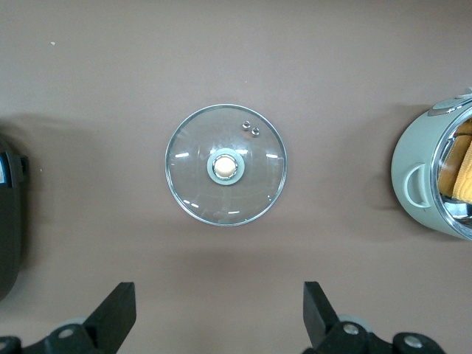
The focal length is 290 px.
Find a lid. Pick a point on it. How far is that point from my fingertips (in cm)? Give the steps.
Where the fingertips would meet: pixel (220, 288), depth: about 16.4 cm
Lid: pixel (226, 155), depth: about 51.7 cm
Ahead = object depth - fingertip depth = 51.7 - 16.4 = 35.3 cm
Right of the fingertips: about -1.0 cm
Down from the fingertips: about -10.7 cm
Total distance = sqrt(ahead^2 + right^2 + down^2) = sqrt(35.3^2 + (-1.0)^2 + (-10.7)^2) = 36.9 cm
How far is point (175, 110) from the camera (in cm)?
55.6
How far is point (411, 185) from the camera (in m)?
0.476
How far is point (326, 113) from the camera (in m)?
0.558
